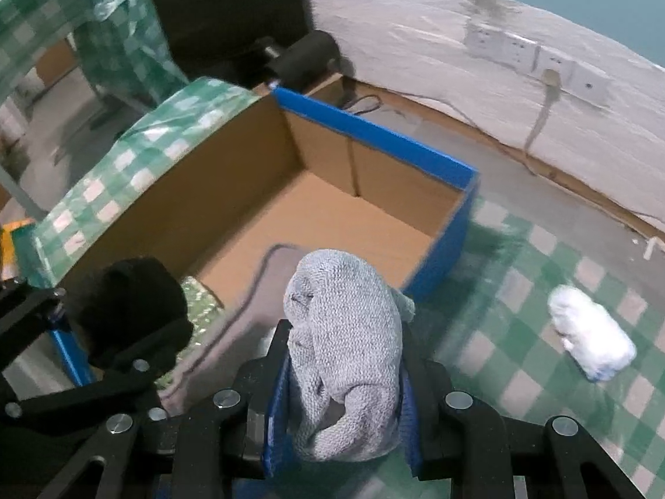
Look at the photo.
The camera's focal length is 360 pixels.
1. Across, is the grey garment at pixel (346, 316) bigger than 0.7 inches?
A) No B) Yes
B) Yes
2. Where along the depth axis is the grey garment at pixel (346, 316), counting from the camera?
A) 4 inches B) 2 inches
A) 4 inches
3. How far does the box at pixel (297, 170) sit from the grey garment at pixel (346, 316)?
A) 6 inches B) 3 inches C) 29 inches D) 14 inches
D) 14 inches
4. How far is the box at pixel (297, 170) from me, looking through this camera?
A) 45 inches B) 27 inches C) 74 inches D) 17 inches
D) 17 inches
